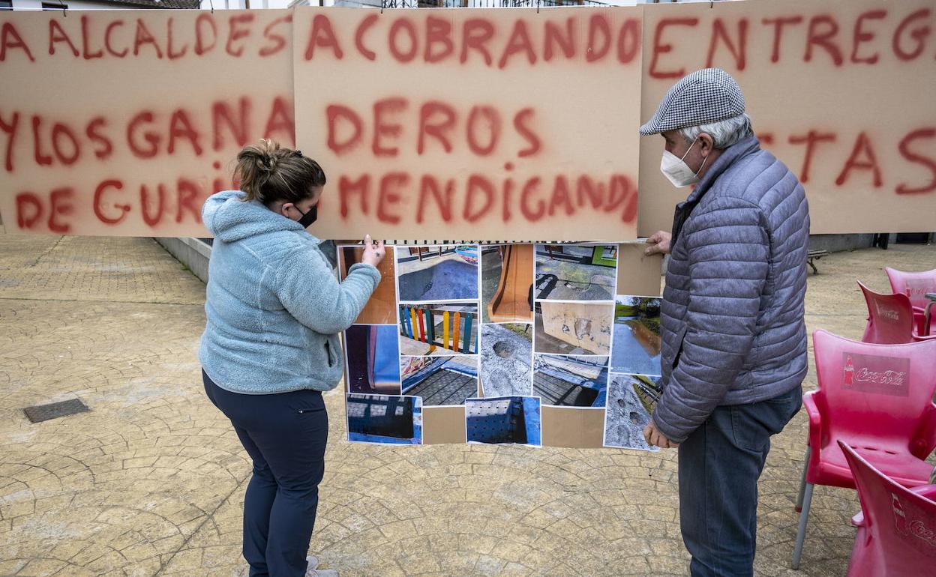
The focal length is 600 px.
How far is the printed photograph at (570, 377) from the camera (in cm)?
292.0
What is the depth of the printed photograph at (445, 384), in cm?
295.5
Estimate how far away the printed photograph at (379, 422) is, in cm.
302.9
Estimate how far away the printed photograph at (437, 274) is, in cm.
278.5
